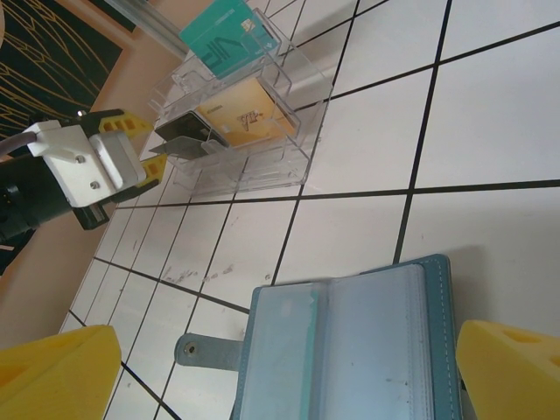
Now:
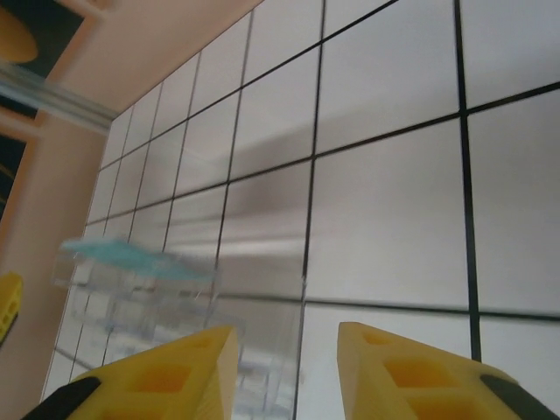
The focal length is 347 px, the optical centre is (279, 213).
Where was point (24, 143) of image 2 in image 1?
[120, 49]
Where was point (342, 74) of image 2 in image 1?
out of view
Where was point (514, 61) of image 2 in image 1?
out of view
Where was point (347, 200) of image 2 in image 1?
[371, 34]
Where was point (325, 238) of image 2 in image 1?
[352, 59]
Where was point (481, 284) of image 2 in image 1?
[444, 49]
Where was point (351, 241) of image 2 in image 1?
[369, 55]
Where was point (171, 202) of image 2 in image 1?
hidden
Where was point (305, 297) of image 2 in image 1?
[331, 97]
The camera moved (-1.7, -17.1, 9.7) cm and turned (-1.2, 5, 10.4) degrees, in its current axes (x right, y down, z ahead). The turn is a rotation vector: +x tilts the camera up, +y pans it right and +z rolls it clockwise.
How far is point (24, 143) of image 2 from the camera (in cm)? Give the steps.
Match in image 1: (120, 49)
Lens distortion: small
With the camera's turn undone = (120, 49) rotated by (1.2, -5, -10.4) degrees = (50, 68)
Parallax in y = 68 - 143 = -75 px
Pixels from centre = 68 - 213 = -145 px
Depth = (focal length * move down - pixels from centre * move ahead) / parallax = (347 * (-17.1) - (-145) * 9.7) / (-75) = (-5933.7 - (-1406.5)) / (-75) = -4527.2 / (-75) = 60.4 cm
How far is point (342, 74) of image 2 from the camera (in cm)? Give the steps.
Match in image 1: out of view, so can't triangulate
Depth by eye: about 24.7 cm
